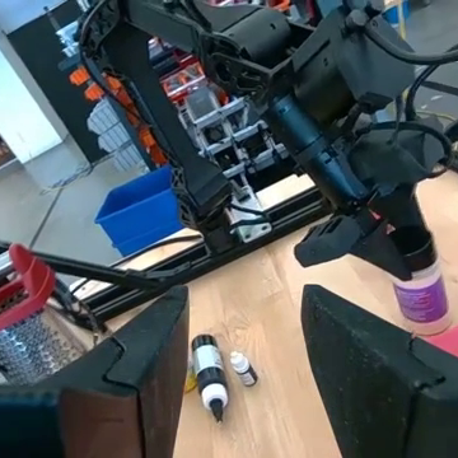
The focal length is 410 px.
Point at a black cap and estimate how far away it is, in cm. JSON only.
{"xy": [218, 407], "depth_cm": 44.6}
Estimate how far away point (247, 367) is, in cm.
46.2
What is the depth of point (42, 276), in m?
0.497
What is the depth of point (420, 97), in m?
2.767
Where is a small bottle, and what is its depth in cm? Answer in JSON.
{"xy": [241, 364], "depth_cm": 46.0}
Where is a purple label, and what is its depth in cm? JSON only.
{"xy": [424, 300], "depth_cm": 39.7}
